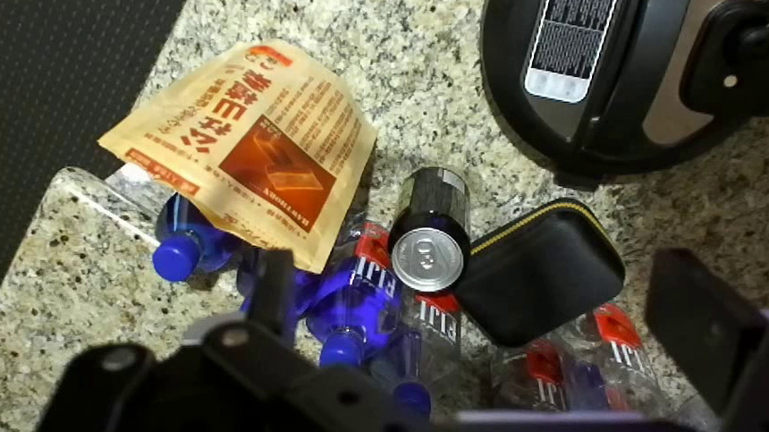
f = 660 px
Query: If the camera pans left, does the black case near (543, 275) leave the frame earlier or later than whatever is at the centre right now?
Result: earlier
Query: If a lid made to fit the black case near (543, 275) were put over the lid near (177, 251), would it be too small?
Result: no
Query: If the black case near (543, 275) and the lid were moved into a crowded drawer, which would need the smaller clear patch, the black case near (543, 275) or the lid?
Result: the lid
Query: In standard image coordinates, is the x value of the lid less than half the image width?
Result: yes
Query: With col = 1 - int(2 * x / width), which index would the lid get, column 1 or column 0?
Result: column 1
